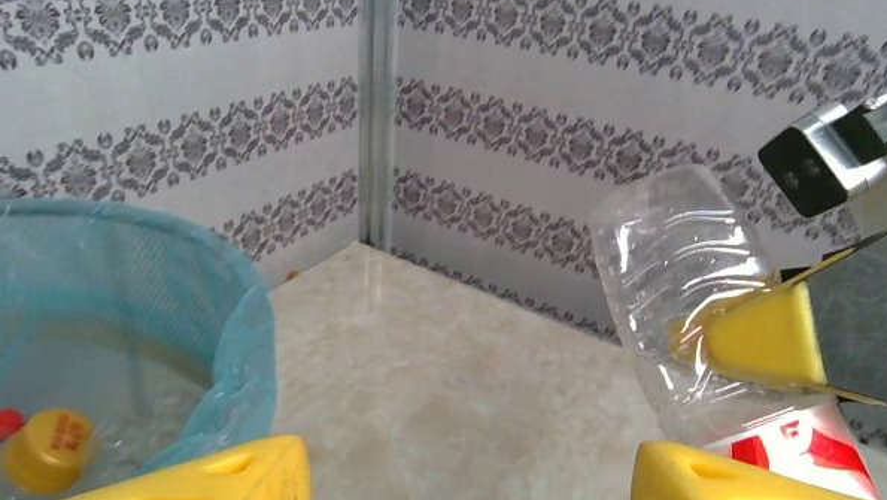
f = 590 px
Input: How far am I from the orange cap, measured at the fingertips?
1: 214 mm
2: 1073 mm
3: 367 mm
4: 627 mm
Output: 1
